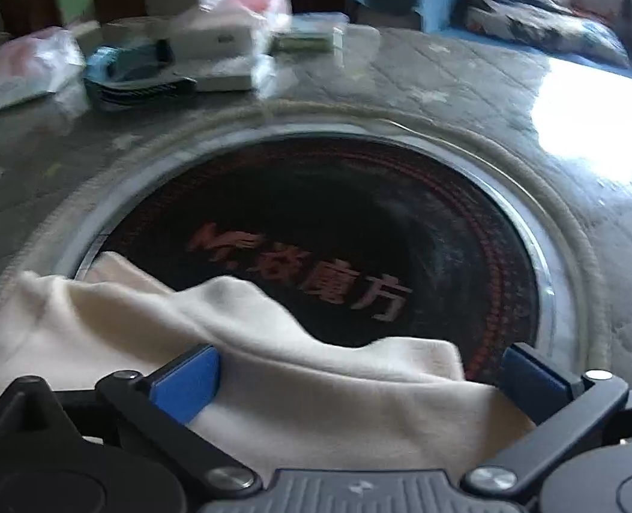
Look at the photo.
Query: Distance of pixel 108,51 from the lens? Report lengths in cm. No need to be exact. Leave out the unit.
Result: 36
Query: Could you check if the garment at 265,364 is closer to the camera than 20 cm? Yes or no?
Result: Yes.
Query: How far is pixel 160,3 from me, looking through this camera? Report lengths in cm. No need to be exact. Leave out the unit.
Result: 220
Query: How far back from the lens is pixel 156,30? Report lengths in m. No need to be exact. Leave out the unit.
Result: 0.53
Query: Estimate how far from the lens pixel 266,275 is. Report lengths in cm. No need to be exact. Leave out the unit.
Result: 21
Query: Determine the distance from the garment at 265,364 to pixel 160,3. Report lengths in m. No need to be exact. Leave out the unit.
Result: 2.71
